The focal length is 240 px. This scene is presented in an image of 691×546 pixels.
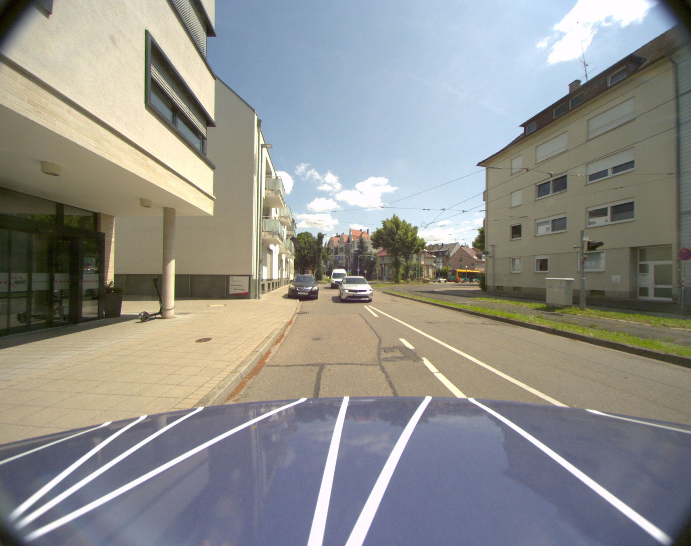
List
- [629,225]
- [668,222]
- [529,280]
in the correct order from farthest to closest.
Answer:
[529,280] > [629,225] > [668,222]

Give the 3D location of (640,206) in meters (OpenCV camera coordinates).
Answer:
(17.06, -4.00, 14.08)

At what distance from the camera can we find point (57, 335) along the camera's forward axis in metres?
5.78

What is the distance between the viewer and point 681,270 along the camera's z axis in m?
12.5

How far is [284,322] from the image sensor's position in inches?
340

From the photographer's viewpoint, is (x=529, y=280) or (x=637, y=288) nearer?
(x=637, y=288)

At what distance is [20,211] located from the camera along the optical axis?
23.5 feet

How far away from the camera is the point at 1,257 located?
16.3 ft

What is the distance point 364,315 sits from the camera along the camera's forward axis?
8209 millimetres

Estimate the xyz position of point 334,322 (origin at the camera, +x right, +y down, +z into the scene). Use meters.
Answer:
(-0.41, 1.60, 8.27)

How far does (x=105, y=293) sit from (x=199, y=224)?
7.76 meters

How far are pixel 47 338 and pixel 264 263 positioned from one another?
37.0 ft

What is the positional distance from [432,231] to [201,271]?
67.1ft

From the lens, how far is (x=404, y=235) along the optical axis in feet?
130

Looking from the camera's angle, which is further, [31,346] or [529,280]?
[529,280]

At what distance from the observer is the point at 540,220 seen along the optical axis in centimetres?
1989

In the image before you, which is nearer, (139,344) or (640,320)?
(139,344)

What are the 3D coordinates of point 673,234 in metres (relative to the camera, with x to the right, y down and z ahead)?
(17.36, -2.18, 12.89)

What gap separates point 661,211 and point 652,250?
7.60 feet

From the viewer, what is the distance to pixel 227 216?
13.6 metres

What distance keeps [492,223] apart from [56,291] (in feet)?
94.7

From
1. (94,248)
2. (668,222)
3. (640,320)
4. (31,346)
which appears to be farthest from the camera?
(668,222)

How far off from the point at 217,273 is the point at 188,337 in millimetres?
8894
